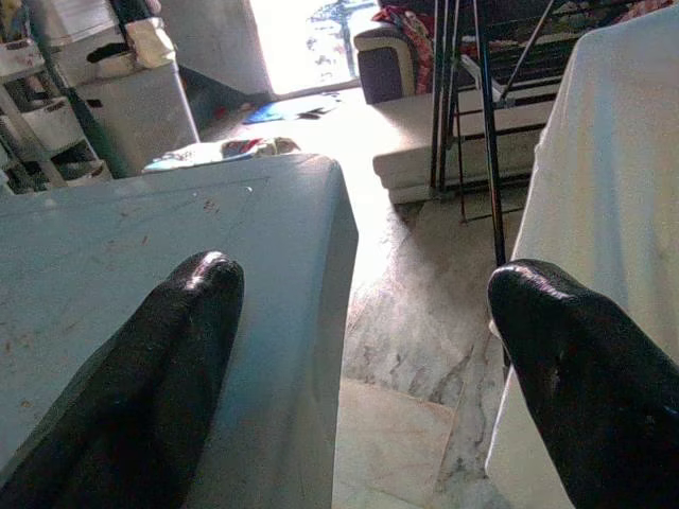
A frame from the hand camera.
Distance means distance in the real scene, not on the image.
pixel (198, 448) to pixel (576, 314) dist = 66 millimeters
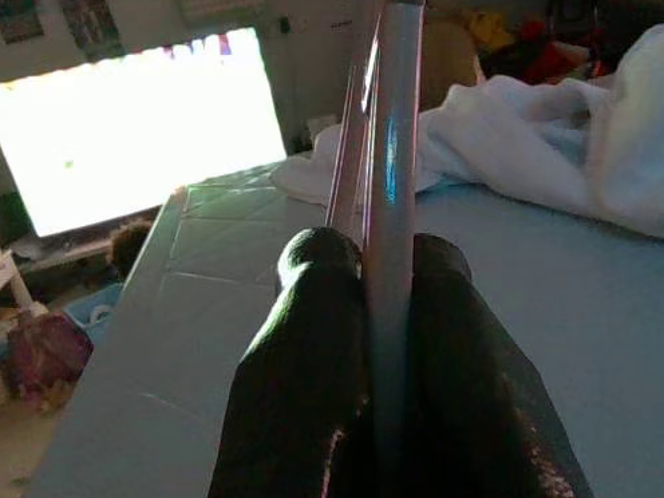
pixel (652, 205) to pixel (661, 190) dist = 14 millimeters
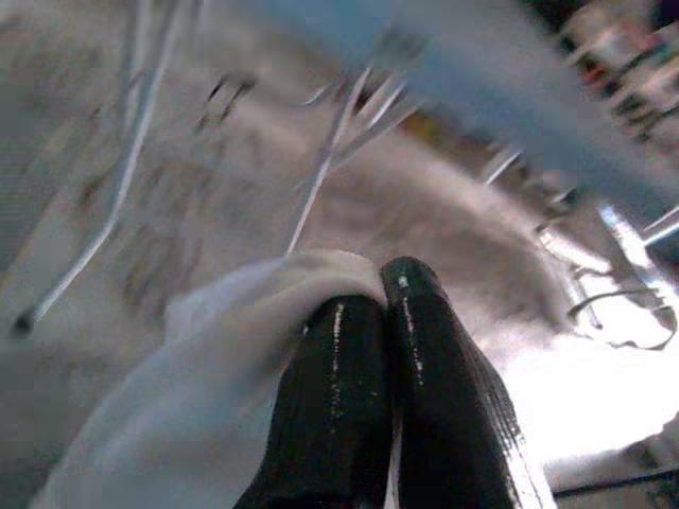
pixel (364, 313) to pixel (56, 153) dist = 1068 millimeters
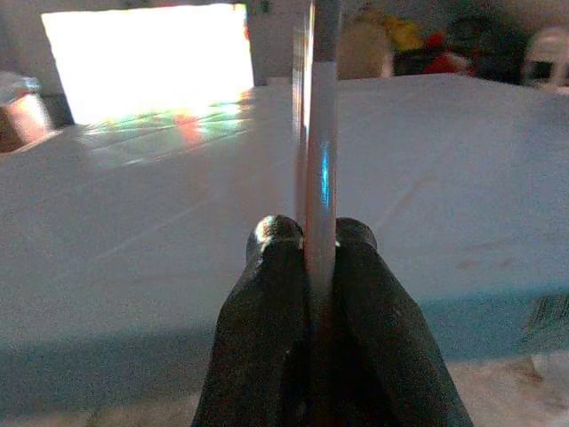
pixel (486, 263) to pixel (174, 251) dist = 190 millimeters
